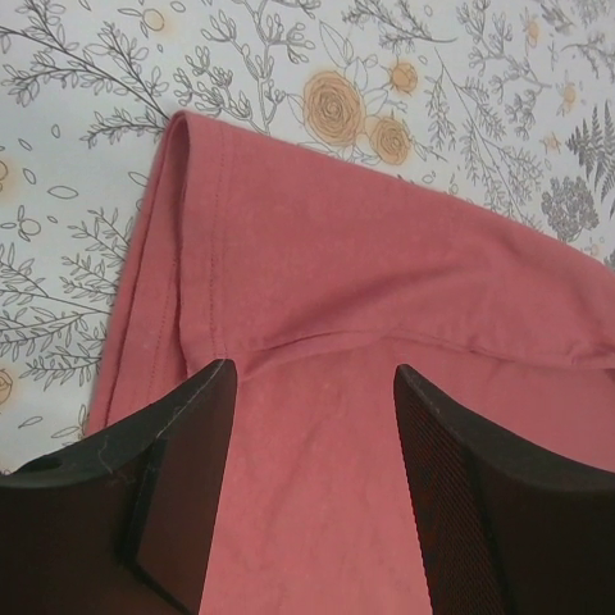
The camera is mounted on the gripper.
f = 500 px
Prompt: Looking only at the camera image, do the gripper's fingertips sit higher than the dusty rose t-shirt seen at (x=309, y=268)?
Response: no

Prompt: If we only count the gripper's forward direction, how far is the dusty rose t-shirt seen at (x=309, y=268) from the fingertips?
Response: approximately 10.4cm

